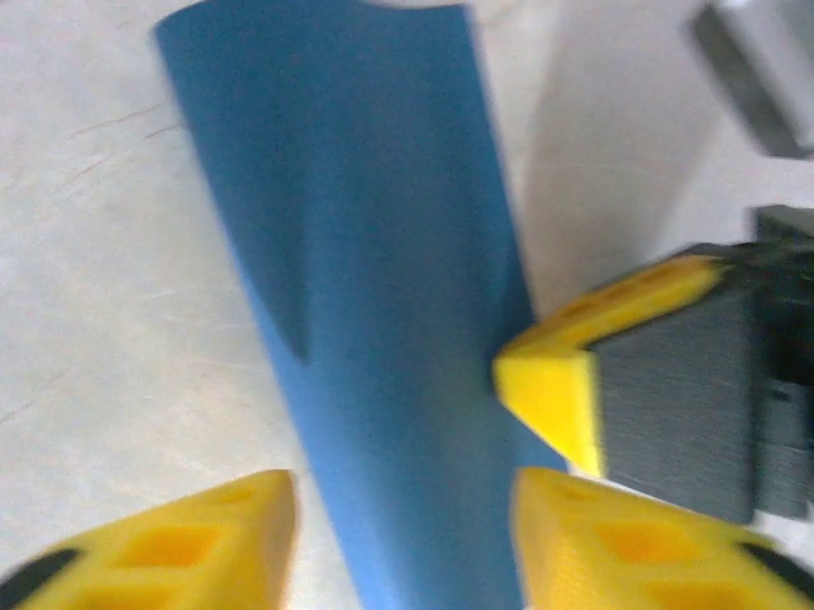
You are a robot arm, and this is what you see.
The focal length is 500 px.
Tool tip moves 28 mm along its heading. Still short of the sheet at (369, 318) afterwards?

yes

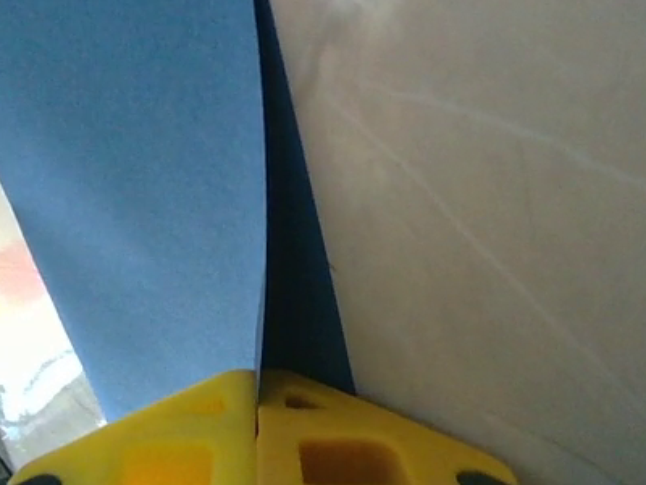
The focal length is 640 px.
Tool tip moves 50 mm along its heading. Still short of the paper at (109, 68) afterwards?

no

